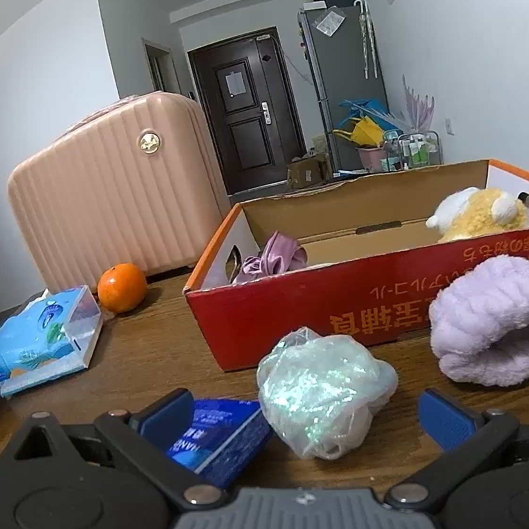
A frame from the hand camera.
From the camera's viewpoint, the closer of the lilac fluffy cloth at pixel (503, 324) and the yellow plush at pixel (471, 213) is the lilac fluffy cloth.
The distance separating the lilac fluffy cloth at pixel (503, 324) and the red cardboard box at pixel (371, 279) is roughly 84 millimetres.
The straight-line distance between the lilac headband at pixel (282, 255) and the yellow plush at pixel (471, 213) is 153 millimetres.
When the shimmery plastic bag at pixel (324, 388) and the red cardboard box at pixel (371, 279) are compared by camera distance, the farther is the red cardboard box.
The lilac headband at pixel (282, 255) sits 286 millimetres from the camera.
The shimmery plastic bag at pixel (324, 388) has a width of 60 millimetres.
